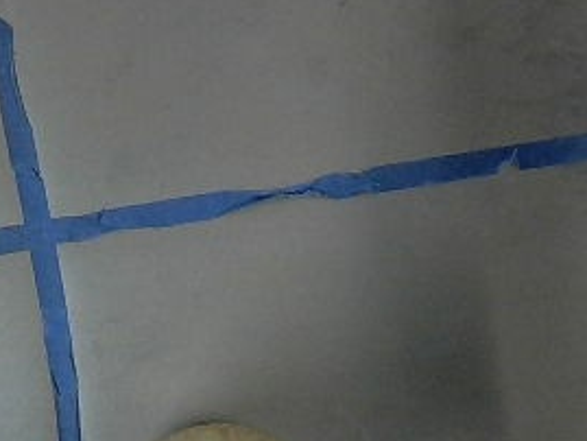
The estimated depth of the spot at [348, 88] from the camera is 0.37 m.
From the spot at [540, 337] to the spot at [221, 38] it is 0.17 m.
The estimated depth of the spot at [221, 38] from the camera is 0.36 m.
Along the camera's viewing axis, the spot at [520, 180] is 0.39 m out.
The distance of the spot at [391, 317] from the spot at [555, 53] is about 0.11 m.
